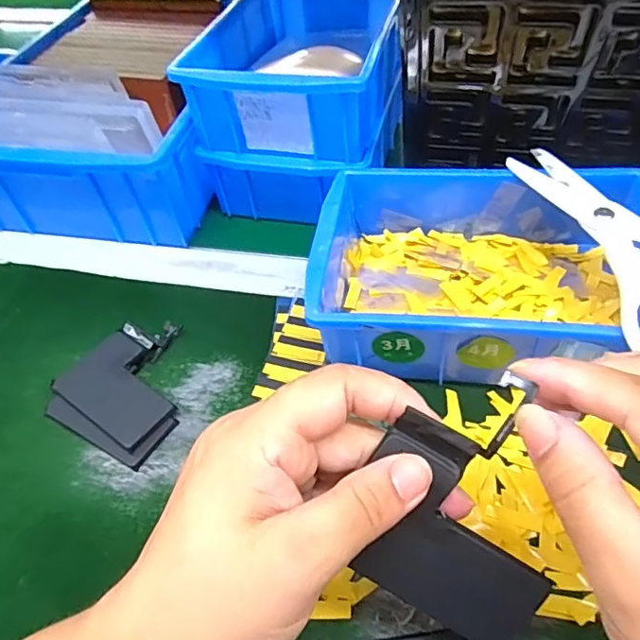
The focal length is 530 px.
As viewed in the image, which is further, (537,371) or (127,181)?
(127,181)

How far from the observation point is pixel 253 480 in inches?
6.06

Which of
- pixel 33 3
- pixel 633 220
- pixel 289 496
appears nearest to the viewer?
pixel 289 496

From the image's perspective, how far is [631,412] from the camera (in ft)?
0.466

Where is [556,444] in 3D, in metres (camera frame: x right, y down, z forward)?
(0.070, 0.037, 0.153)

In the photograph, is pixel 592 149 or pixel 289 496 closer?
pixel 289 496

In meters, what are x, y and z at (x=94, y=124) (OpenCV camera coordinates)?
(-0.167, -0.145, 0.402)

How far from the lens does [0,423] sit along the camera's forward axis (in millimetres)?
330

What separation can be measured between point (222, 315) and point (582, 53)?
0.874 feet

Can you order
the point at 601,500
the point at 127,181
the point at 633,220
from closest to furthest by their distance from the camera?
the point at 601,500 → the point at 633,220 → the point at 127,181

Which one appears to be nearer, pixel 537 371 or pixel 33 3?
pixel 537 371

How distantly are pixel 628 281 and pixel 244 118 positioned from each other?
0.847ft

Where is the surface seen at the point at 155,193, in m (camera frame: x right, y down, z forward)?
(-0.115, -0.089, 0.379)

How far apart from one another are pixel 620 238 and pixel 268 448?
228 mm

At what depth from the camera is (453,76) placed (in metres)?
0.317

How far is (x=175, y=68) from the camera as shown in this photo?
1.142 ft

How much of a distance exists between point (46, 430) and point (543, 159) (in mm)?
345

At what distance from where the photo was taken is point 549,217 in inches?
14.06

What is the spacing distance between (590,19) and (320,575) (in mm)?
289

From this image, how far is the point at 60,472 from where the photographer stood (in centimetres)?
30.3

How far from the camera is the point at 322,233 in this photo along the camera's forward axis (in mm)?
318

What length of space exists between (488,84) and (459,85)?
1.7 cm

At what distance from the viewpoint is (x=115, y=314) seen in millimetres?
378
